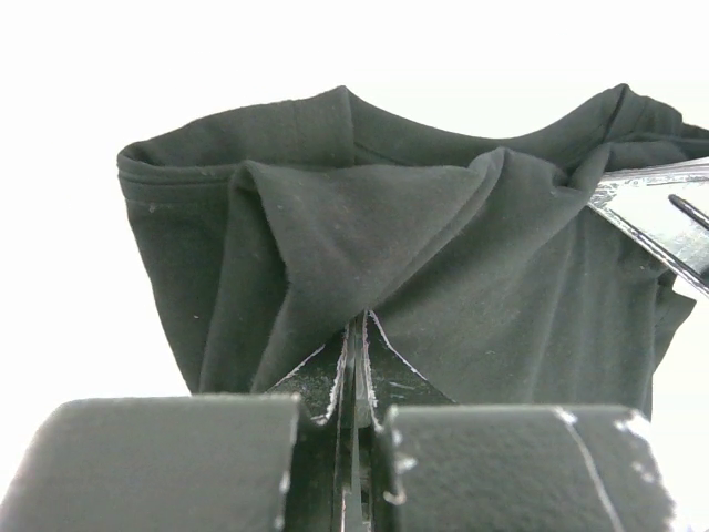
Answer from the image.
What's the depth to the cloth @ (443, 244)?
(A) 16.7 centimeters
(B) 11.3 centimeters
A
What's the depth of point (334, 109) in this frame?
(A) 15.1 centimeters
(B) 28.2 centimeters
A
Give the depth of point (110, 285) relative to the camera.
(A) 3.6 centimeters
(B) 1.9 centimeters
(C) 7.0 centimeters
(D) 13.3 centimeters
D
distance from camera to point (445, 362)?
(A) 10.3 centimeters
(B) 20.4 centimeters
(C) 40.1 centimeters
(D) 5.2 centimeters
B
